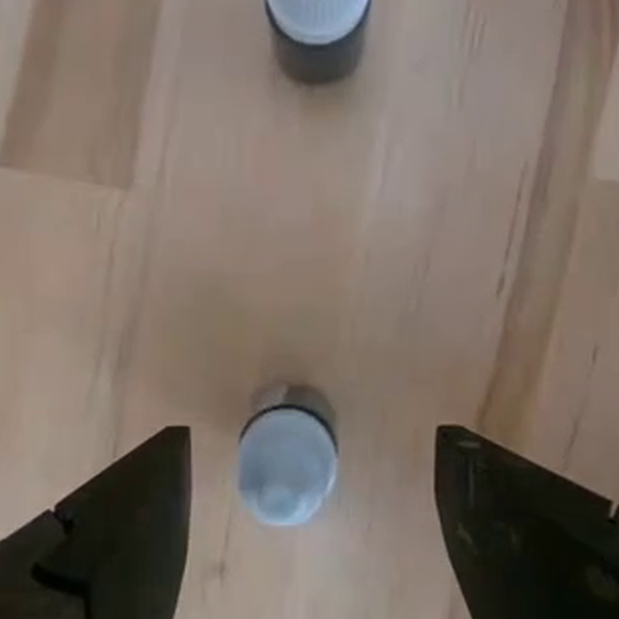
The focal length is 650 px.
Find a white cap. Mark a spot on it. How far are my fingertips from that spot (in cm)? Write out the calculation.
Where the fingertips would meet: pixel (321, 450), depth ≈ 10.9 cm
White cap: pixel (320, 25), depth ≈ 10.7 cm
Ahead = object depth - fingertip depth = 10.7 - 10.9 = -0.2 cm
Right of the fingertips ≈ 0.0 cm
Down from the fingertips ≈ -7.1 cm
Total distance = √(ahead² + right² + down²) = √((-0.2)² + 0.0² + (-7.1)²) = 7.1 cm
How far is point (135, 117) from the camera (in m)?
0.14
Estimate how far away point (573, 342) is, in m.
0.14
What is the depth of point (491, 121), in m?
0.13
